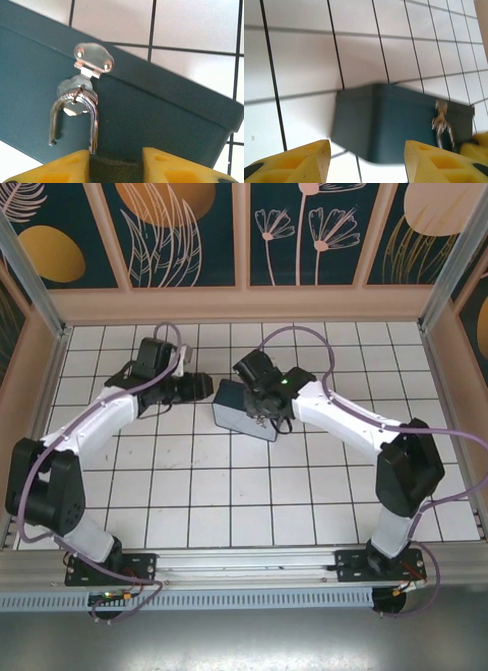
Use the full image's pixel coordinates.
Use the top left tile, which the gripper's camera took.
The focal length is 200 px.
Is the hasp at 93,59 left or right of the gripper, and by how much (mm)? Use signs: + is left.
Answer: 12
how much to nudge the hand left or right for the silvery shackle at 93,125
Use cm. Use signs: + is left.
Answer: 1.1
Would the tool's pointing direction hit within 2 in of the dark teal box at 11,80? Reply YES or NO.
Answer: NO
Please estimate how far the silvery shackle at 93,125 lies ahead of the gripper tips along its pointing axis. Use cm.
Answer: 1.8
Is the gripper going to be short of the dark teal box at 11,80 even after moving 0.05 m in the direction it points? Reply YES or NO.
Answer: NO
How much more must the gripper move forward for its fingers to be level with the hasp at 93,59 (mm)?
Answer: 36
